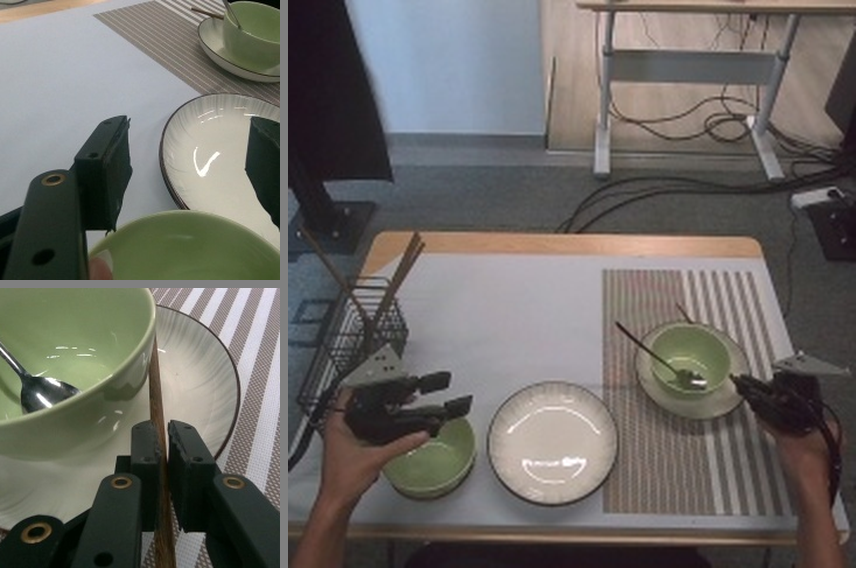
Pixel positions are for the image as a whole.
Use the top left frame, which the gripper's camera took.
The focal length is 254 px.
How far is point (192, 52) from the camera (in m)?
0.41
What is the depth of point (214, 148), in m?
0.27
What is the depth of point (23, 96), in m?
0.29
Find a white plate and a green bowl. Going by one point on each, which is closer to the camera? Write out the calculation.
White plate: at (205, 122), depth ~ 28.5 cm
Green bowl: at (194, 247), depth ~ 14.7 cm
Depths: 14.7 < 28.5
Closer to the camera: green bowl
